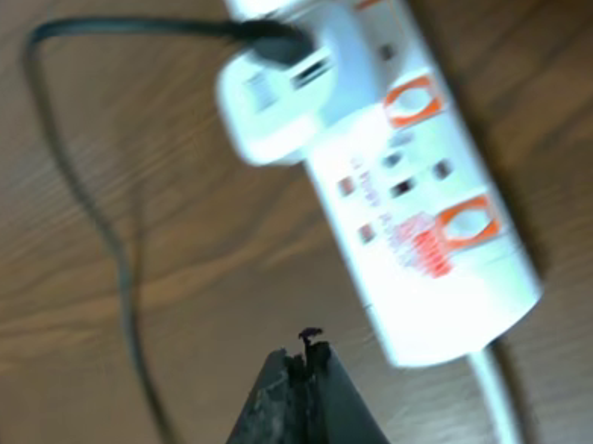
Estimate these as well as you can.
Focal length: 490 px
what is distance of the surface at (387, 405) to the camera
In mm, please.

241 mm

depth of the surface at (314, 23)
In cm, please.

18.3 cm

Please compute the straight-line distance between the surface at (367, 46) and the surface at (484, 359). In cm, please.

13.5 cm

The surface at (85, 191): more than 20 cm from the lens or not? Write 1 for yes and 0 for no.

1

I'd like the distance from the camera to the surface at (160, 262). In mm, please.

304 mm

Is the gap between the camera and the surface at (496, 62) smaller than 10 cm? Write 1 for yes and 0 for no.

0

